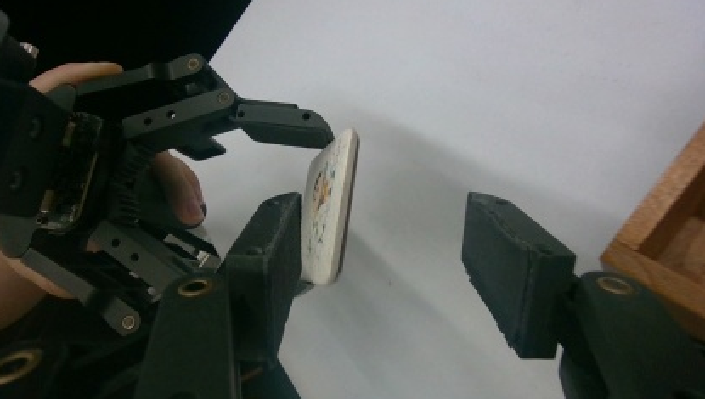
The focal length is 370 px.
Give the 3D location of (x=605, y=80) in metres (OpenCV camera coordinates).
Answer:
(0.126, -0.059, 0.183)

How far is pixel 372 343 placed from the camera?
0.20 metres

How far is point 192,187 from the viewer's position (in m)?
0.21

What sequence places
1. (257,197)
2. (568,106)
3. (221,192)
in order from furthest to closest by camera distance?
1. (221,192)
2. (257,197)
3. (568,106)

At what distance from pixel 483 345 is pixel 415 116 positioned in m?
0.15

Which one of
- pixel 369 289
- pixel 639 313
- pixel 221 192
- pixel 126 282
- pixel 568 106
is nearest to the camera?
pixel 639 313

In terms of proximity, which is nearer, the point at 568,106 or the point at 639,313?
the point at 639,313

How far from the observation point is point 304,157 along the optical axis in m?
0.30

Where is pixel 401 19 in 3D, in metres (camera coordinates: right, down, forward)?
(0.040, -0.145, 0.295)

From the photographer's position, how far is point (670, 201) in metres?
0.11

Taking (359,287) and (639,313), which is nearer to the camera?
(639,313)

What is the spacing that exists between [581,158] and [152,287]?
0.663ft

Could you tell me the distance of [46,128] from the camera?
0.467 feet

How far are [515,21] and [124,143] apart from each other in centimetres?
22.9

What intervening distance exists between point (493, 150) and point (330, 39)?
0.21 m

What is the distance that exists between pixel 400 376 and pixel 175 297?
15.7cm

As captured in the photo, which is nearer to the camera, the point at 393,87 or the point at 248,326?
the point at 248,326

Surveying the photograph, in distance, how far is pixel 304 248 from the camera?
14.9 centimetres

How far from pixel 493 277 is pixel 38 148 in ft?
0.55

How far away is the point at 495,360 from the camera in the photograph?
0.545ft

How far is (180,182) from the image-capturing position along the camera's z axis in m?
0.20

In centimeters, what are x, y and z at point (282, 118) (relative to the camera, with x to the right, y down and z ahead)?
(-2.8, -3.3, 15.0)

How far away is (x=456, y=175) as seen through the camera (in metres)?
0.21
